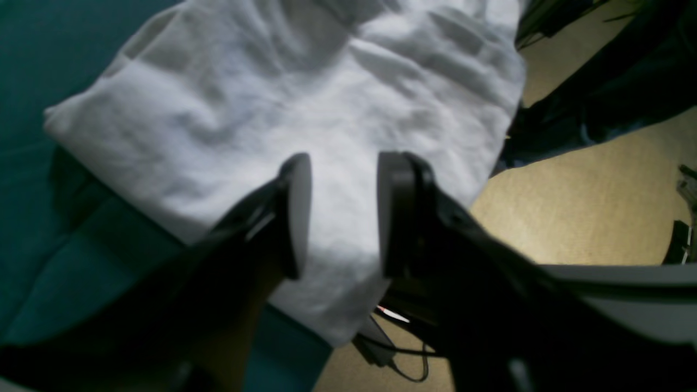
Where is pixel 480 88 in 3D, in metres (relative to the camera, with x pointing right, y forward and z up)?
(0.087, 0.203, 0.076)

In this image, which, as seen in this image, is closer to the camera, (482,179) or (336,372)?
(482,179)

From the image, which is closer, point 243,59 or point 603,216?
point 243,59

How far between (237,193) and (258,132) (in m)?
0.041

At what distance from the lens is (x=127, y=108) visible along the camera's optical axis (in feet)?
0.535

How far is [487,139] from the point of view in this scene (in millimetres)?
198

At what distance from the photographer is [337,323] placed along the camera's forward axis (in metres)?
0.190

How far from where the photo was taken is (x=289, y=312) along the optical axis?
0.616 ft

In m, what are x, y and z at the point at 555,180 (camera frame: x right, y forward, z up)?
(0.882, 1.291, 0.082)

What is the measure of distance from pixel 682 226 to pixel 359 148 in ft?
6.670

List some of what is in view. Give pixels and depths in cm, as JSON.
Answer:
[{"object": "shirt", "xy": [326, 98], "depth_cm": 20.3}]

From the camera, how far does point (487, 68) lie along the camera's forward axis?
0.204 meters

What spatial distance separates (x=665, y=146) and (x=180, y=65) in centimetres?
220.4

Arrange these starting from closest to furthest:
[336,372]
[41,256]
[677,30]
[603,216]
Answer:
[41,256]
[677,30]
[336,372]
[603,216]

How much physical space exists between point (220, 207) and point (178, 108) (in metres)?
0.063

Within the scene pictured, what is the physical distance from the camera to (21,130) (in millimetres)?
179

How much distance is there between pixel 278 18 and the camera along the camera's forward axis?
0.196m

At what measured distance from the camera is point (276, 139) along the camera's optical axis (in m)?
0.190
